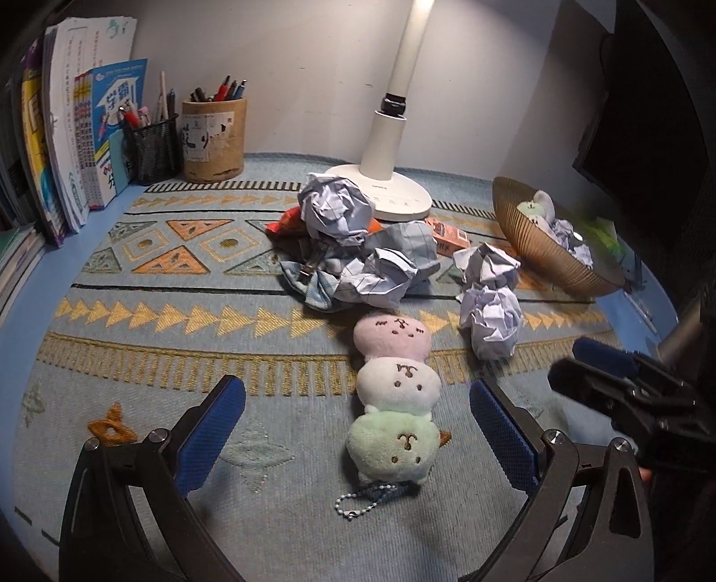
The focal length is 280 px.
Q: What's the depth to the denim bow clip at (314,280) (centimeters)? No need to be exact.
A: ~22 cm.
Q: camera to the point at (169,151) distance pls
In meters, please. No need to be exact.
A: ~0.30 m.
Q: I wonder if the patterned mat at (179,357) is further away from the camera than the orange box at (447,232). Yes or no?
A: No.
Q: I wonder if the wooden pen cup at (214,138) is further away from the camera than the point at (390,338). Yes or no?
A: Yes.
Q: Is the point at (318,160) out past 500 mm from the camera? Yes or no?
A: No.
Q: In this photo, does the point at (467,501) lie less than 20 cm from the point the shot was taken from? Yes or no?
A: Yes.
